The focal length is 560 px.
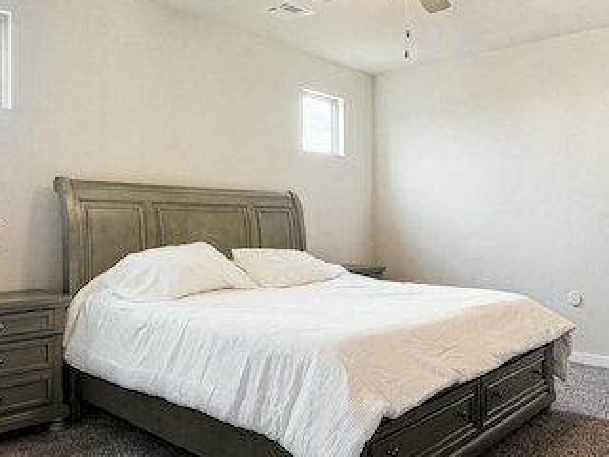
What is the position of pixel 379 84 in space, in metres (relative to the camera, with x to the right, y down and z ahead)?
(0.84, -1.57, 6.01)

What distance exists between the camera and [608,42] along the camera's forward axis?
437 centimetres

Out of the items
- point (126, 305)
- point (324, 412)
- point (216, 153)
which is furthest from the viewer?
point (216, 153)

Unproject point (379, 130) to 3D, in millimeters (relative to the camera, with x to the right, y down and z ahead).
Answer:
(836, -1068, 6013)

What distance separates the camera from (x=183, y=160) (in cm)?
437

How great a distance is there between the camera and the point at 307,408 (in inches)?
78.3

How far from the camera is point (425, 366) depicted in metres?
2.26

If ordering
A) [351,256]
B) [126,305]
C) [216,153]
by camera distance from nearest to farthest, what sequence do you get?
[126,305], [216,153], [351,256]

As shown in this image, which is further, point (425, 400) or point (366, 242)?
point (366, 242)

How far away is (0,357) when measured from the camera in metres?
3.06

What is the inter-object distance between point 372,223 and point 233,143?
6.62 ft

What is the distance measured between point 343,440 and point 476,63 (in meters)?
4.29

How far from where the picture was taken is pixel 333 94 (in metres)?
5.60

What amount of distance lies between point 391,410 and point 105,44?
319cm

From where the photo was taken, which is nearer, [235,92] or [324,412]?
[324,412]

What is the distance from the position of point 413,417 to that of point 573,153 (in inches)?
130

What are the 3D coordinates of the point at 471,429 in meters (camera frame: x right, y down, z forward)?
(0.79, 0.95, 2.58)

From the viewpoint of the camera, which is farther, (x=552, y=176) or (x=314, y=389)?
(x=552, y=176)

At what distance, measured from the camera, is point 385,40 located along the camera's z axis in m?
4.88

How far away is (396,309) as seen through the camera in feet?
9.11

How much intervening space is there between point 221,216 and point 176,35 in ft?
4.63

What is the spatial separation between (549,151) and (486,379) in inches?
109

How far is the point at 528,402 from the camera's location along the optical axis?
307 centimetres
